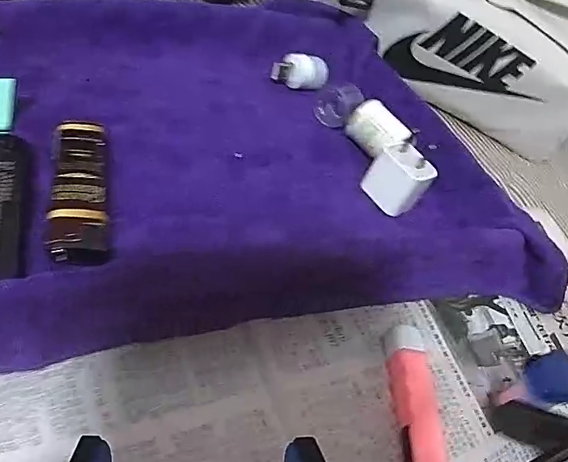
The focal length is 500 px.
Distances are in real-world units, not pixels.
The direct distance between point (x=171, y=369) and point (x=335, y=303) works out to 7.4 centimeters.
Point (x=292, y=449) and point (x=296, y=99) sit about 24.4 centimeters from each other.
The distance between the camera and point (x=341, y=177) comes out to 26.9 centimeters.
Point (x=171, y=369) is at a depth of 16.2 centimeters.
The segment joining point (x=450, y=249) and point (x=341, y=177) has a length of 8.1 centimeters.
